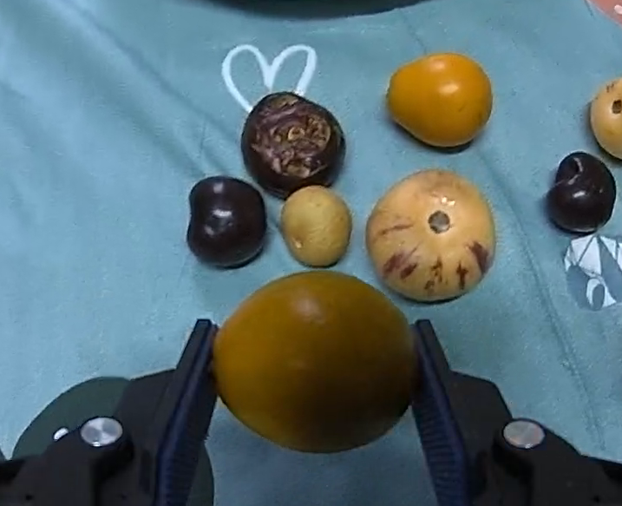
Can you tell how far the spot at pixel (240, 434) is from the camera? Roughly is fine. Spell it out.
eighteen centimetres

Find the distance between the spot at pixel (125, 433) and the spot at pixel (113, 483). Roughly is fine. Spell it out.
one centimetre

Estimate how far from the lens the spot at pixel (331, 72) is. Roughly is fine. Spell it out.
twenty-three centimetres

